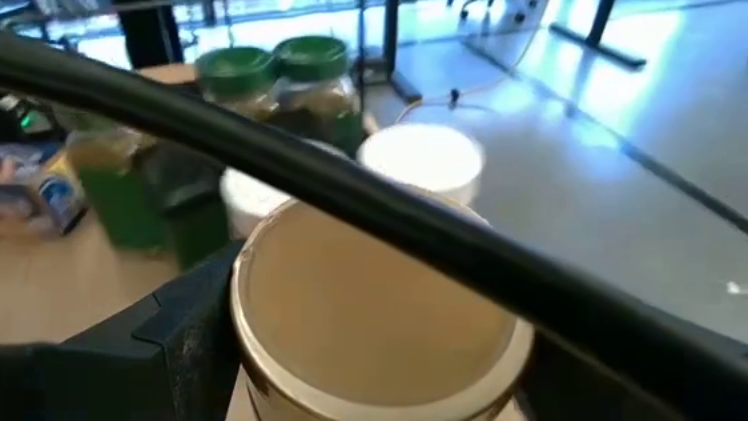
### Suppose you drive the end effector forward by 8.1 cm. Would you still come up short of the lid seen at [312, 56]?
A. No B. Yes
B

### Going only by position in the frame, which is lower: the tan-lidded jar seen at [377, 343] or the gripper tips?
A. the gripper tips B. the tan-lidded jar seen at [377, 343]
B

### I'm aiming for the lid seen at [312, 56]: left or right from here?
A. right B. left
B

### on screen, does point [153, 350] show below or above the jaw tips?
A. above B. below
B

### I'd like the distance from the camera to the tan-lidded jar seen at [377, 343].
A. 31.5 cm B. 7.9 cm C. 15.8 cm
B

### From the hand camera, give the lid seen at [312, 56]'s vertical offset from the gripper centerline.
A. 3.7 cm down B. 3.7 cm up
B

